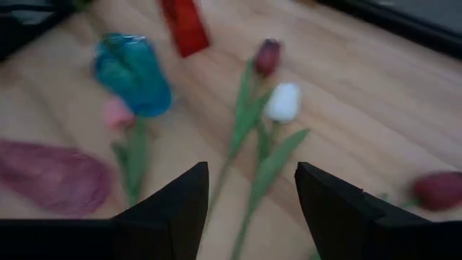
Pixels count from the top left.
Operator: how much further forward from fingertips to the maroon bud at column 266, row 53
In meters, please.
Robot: 0.201 m.
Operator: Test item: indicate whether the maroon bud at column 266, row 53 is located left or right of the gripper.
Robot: Right.
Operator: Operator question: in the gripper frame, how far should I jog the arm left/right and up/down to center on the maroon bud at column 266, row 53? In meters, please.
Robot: Right: 0.029 m; up: 0.044 m.
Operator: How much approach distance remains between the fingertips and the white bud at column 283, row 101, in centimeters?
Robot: 15.3 cm.
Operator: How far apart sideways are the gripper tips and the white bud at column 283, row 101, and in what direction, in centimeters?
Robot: Right: 4.3 cm.
